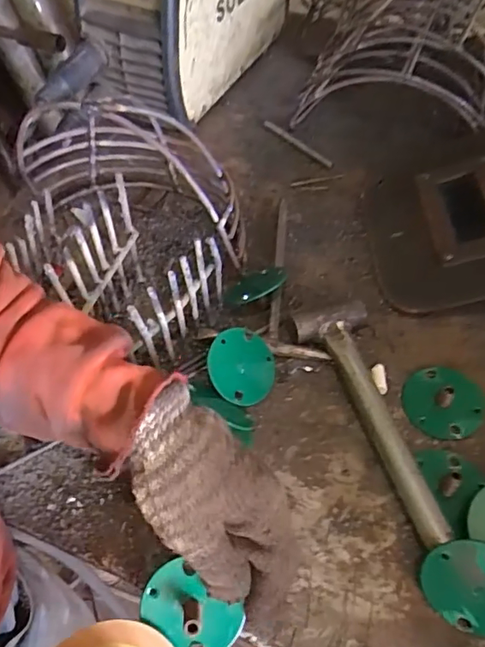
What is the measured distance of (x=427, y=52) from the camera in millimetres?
543

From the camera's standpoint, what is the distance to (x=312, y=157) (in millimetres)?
632

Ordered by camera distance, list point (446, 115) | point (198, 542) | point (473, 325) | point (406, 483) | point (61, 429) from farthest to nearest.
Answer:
point (446, 115), point (473, 325), point (406, 483), point (61, 429), point (198, 542)

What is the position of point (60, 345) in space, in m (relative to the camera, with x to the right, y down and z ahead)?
(-0.111, 0.014, 0.302)

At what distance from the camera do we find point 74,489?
1.270 ft

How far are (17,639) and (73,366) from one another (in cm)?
27.0

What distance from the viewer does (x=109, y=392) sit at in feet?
1.00

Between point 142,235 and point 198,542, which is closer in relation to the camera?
point 198,542

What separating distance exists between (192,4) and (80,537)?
548 mm

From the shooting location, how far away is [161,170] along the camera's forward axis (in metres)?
0.58

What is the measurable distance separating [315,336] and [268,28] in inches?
20.40

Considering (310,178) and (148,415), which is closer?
(148,415)

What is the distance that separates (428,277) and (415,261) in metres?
0.03

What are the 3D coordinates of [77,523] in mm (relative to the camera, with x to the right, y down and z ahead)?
(-125, 151, 371)

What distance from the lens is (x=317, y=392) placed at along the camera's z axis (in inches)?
17.62

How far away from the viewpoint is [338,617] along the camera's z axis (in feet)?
1.10

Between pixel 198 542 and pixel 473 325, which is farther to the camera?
pixel 473 325

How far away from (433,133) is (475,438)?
1.310ft

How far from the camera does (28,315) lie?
0.30 metres

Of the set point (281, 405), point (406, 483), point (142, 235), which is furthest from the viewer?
point (142, 235)

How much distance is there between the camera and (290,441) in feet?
1.37

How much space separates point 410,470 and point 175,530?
187 mm

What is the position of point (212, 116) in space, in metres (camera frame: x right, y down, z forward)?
(-0.042, -0.286, 0.690)
